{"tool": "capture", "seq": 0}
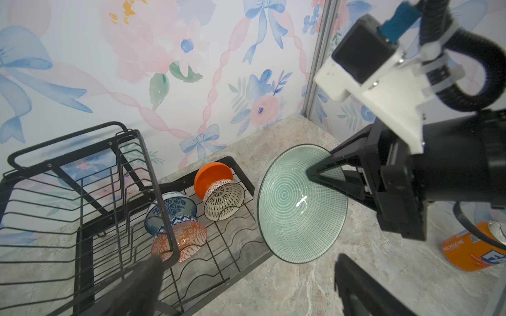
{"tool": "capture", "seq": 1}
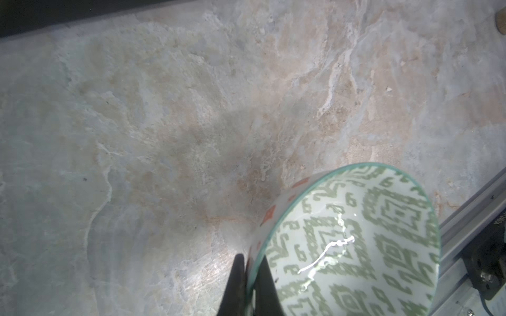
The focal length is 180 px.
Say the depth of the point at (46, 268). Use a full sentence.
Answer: Relative to the camera, the point at (46, 268) sits at a depth of 13.4 centimetres.
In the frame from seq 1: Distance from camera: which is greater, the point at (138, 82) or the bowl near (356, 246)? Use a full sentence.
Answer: Seen from the camera, of the point at (138, 82) and the bowl near (356, 246) the further one is the point at (138, 82).
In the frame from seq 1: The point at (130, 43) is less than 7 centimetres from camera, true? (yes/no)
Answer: no
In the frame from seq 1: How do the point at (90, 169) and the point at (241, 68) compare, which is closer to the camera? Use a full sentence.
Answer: When the point at (90, 169) and the point at (241, 68) are compared by distance to the camera, the closer is the point at (90, 169).
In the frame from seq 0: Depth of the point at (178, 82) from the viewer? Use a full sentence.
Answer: The distance from the camera to the point at (178, 82) is 46.7 centimetres.
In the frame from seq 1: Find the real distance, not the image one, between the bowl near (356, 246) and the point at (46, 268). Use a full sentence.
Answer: The straight-line distance between the bowl near (356, 246) and the point at (46, 268) is 23.3 centimetres.
